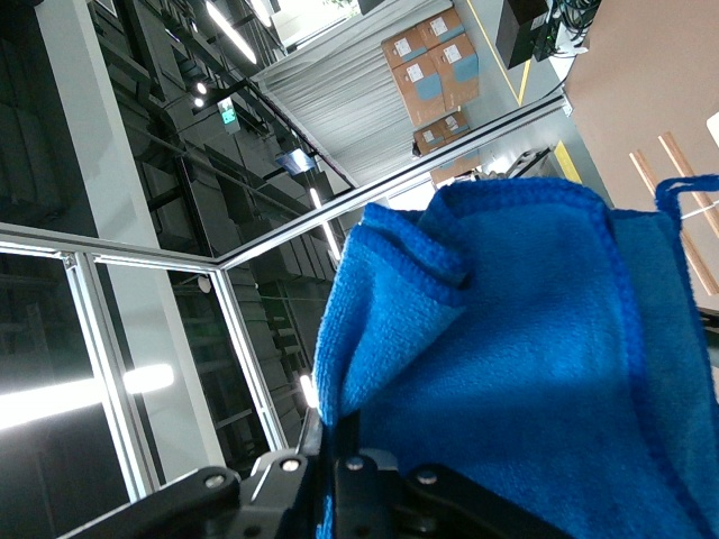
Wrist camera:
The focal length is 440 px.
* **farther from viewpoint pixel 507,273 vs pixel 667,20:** Pixel 667,20
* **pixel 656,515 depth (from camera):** 13.1 cm
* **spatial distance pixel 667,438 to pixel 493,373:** 5.8 cm
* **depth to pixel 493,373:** 14.8 cm
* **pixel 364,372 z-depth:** 13.9 cm
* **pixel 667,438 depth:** 13.9 cm
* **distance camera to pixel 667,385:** 14.3 cm
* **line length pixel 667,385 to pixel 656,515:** 4.0 cm
